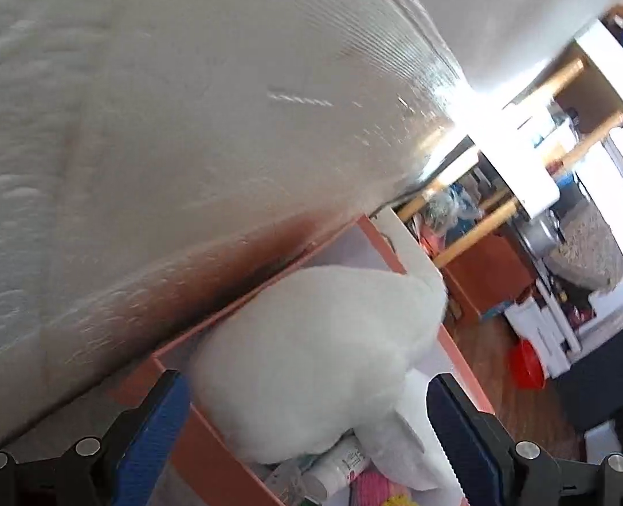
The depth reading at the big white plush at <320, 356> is 19 cm.
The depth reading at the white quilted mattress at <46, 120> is 6 cm.
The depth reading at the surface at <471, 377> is 41 cm.
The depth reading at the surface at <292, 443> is 18 cm.
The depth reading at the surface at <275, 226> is 30 cm.
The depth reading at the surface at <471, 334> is 167 cm.
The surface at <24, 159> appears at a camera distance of 7 cm.
